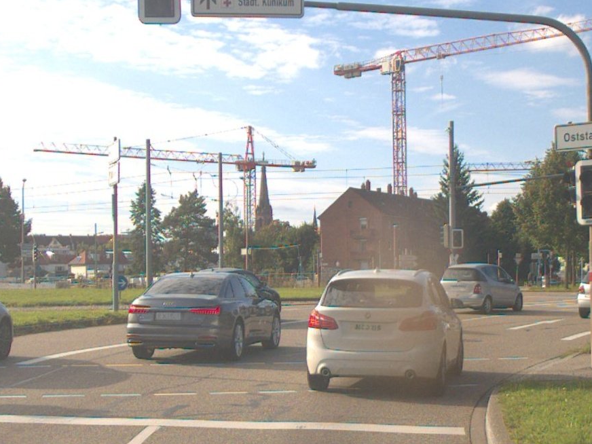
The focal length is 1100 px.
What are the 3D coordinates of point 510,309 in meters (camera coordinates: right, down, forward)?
(7.17, 2.78, 36.55)

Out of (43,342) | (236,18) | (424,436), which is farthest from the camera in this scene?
(43,342)

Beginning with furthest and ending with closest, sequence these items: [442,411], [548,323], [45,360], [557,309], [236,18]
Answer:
[557,309] → [548,323] → [45,360] → [236,18] → [442,411]

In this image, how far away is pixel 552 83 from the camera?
17.8 m

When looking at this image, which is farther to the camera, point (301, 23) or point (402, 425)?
point (301, 23)

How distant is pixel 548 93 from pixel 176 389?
769cm

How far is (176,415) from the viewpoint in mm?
11653

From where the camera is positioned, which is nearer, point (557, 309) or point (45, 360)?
point (45, 360)

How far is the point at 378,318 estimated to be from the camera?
13369 millimetres

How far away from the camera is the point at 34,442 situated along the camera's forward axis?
31.9 feet

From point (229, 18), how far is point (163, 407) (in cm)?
687

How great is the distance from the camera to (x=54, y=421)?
11.0 m

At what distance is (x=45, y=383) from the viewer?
14836 millimetres

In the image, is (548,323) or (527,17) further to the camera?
(548,323)

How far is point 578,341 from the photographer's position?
23.5 metres

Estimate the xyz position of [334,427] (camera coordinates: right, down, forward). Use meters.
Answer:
(0.38, 1.94, 10.79)

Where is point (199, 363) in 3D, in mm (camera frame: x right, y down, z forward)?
(-1575, 2223, 17936)

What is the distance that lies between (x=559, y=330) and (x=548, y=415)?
1699cm

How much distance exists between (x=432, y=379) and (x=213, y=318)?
5090 millimetres

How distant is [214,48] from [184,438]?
8.43m

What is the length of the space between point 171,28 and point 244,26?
1.13m

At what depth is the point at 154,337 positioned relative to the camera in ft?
58.0

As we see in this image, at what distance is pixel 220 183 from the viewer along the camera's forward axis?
7243 cm
